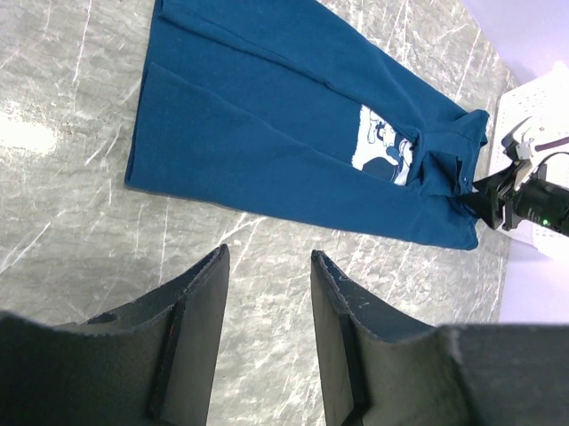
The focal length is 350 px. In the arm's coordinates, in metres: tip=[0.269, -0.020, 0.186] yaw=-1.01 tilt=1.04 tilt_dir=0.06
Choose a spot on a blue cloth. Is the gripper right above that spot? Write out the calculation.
Blue cloth: pixel (276, 114)
Spot straight below the gripper: (141, 231)
Gap right in the picture ≈ 0.133 m
Gap up in the picture ≈ 0.118 m
Picture right, in the arm's axes = (cos(yaw), sin(yaw)) = (cos(-1.01), sin(-1.01)) = (0.532, -0.847)
Picture up, in the arm's axes = (-sin(yaw), cos(yaw)) = (0.847, 0.532)
Move = gap right × picture right + gap up × picture up = 0.133 × (0.532, -0.847) + 0.118 × (0.847, 0.532) = (0.171, -0.050) m
Target = tip + move = (0.269, -0.020) + (0.171, -0.050) = (0.440, -0.070) m
Length of the move = √(0.171² + (-0.050)²) = 0.178 m
Lined up (within 0.02 m)? 0.178 ≥ 0.02, so no
